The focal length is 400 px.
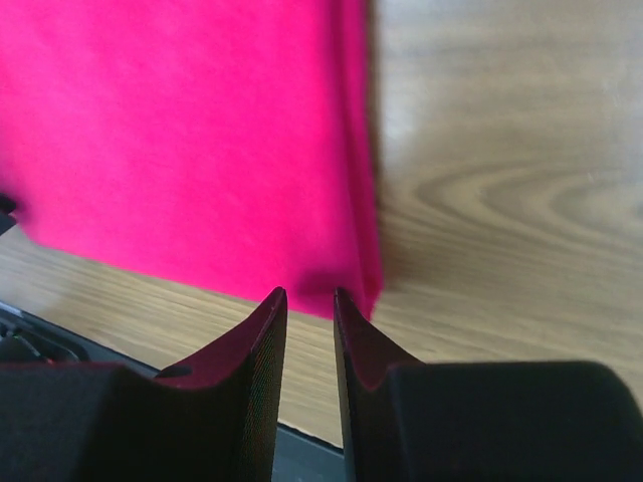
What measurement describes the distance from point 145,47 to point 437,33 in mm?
98

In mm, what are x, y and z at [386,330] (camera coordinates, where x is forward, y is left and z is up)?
(175, -27, -39)

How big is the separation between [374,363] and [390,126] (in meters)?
0.08

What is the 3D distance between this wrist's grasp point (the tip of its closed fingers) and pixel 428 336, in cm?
5.6

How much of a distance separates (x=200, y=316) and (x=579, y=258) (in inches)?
8.12

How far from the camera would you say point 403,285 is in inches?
6.17

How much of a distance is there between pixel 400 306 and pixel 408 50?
0.10m

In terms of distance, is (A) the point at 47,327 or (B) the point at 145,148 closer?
(B) the point at 145,148

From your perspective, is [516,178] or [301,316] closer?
[516,178]

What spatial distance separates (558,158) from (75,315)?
397 mm

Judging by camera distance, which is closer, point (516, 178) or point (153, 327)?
point (516, 178)

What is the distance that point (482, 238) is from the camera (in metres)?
0.13

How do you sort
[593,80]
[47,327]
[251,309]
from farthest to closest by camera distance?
[47,327]
[251,309]
[593,80]

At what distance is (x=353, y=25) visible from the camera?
0.11 meters

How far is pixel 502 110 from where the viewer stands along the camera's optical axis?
0.11m

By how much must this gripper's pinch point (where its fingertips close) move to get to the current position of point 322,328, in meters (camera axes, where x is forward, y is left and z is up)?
(0.047, -0.005, -0.023)

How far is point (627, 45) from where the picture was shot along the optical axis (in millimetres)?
89

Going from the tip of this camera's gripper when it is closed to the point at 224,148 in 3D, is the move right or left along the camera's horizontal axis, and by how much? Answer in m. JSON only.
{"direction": "left", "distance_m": 0.030}

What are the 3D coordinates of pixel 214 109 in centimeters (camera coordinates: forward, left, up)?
(13.5, 3.8, 4.6)

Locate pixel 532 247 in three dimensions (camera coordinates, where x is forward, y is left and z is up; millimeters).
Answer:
(123, -66, -1)

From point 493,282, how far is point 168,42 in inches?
5.41

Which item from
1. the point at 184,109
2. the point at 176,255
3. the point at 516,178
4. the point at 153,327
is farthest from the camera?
the point at 153,327

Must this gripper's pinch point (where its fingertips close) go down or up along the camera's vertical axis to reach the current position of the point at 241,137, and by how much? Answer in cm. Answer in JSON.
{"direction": "up", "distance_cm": 5.6}

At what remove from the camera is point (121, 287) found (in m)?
0.28

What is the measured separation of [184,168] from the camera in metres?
0.16

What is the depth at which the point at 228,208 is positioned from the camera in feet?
0.51

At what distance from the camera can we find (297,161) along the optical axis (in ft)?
0.42
